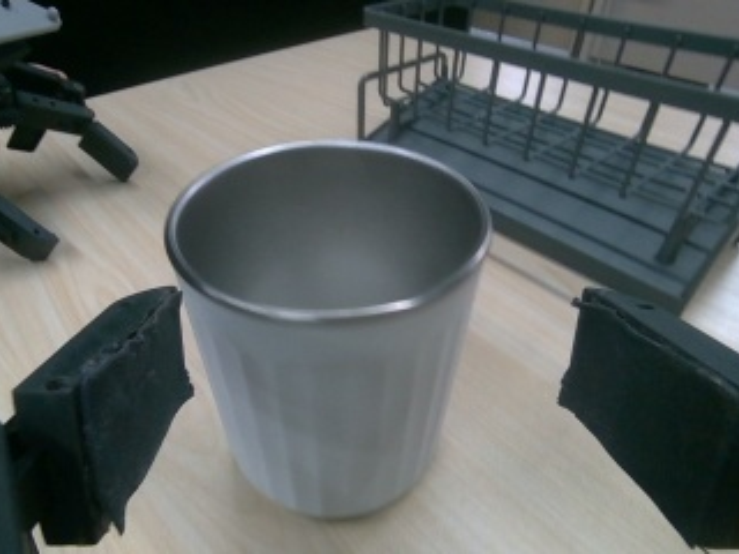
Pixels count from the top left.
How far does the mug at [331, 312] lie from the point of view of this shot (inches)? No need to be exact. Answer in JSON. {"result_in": 4}
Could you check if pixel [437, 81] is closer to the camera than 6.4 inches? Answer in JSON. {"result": false}
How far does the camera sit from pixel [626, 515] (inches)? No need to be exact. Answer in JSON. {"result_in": 7}
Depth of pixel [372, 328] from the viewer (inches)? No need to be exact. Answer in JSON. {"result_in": 4}
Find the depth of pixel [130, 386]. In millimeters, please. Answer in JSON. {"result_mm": 74}
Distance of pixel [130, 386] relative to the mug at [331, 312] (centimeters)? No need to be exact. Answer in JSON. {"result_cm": 4}
